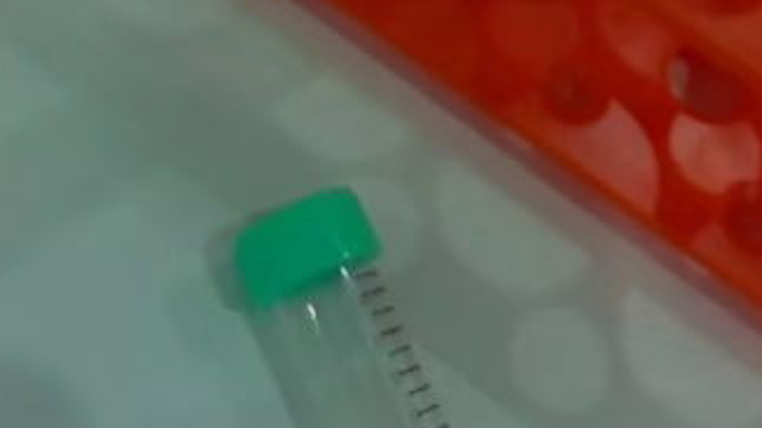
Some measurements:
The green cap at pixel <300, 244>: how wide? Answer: approximately 1.2 cm
